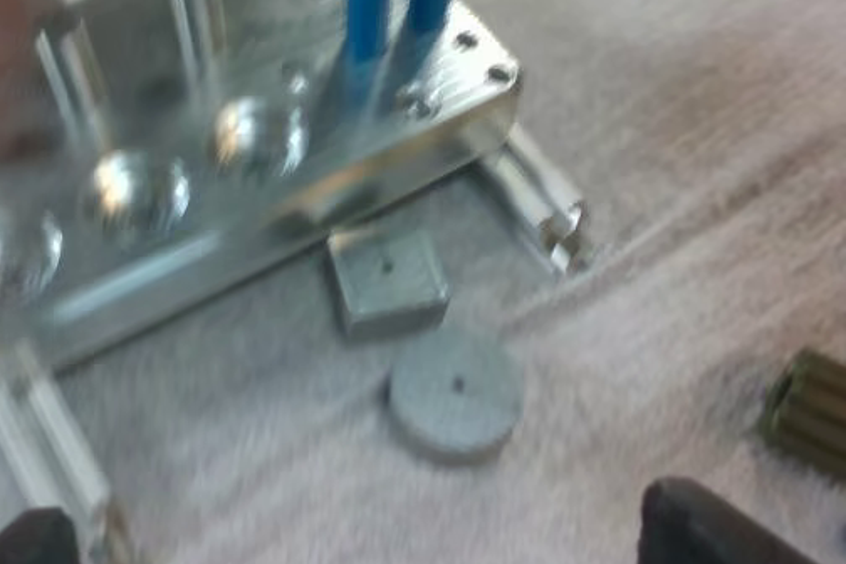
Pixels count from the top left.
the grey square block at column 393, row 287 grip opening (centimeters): 4
